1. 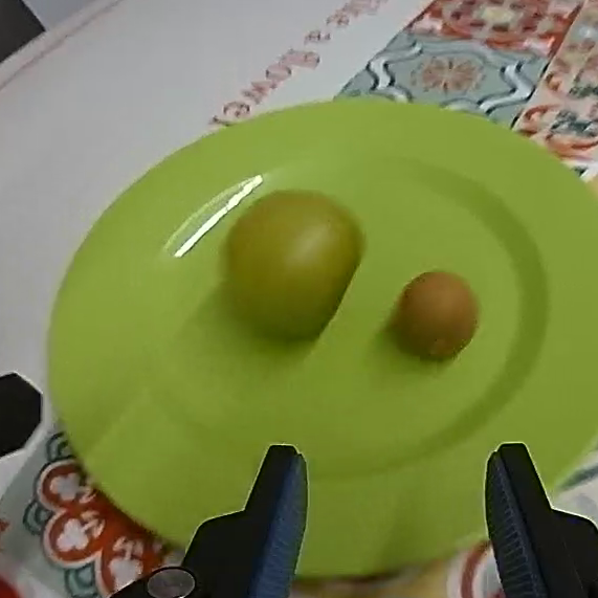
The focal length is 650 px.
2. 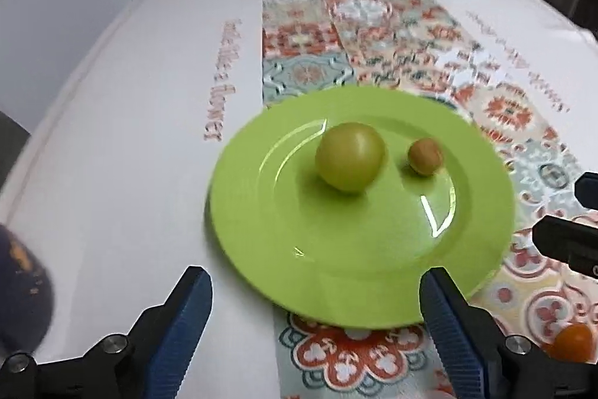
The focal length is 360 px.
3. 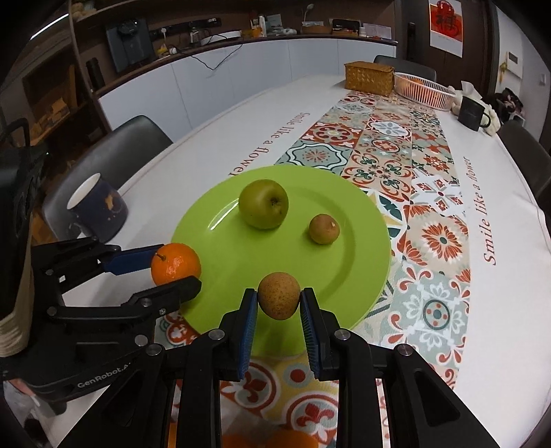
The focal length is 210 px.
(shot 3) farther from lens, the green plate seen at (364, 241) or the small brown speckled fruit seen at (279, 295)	The green plate.
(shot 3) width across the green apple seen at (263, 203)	5cm.
